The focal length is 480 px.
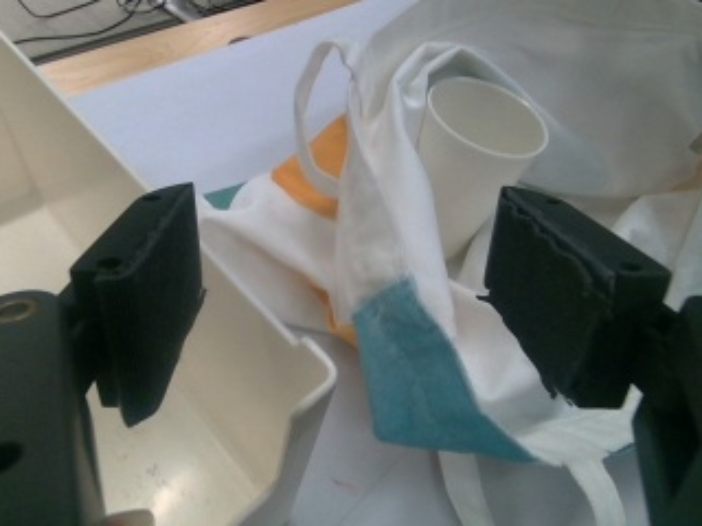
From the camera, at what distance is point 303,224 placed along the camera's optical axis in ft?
0.928

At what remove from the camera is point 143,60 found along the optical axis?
483 millimetres

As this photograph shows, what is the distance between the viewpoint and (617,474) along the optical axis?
10.54 inches

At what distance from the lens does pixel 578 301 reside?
84 mm

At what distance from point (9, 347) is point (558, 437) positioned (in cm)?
23.9

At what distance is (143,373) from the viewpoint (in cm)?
8.0

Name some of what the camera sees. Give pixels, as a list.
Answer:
- cup (479,141)

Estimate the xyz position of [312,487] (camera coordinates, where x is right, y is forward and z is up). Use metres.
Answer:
(-0.019, 0.233, -0.111)

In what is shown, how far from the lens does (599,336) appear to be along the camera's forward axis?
0.080 m

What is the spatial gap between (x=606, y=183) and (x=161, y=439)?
1.134 ft

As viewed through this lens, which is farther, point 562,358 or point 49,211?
point 49,211

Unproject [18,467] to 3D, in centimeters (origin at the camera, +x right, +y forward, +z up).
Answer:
(-3.5, 4.7, -2.1)

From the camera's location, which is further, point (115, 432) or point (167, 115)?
point (167, 115)

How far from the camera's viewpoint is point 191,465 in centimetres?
22.7

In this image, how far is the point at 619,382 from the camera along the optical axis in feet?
0.278

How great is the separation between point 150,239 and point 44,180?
0.252 meters

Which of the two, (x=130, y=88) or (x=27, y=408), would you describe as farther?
(x=130, y=88)

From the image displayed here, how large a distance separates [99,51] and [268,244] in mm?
366
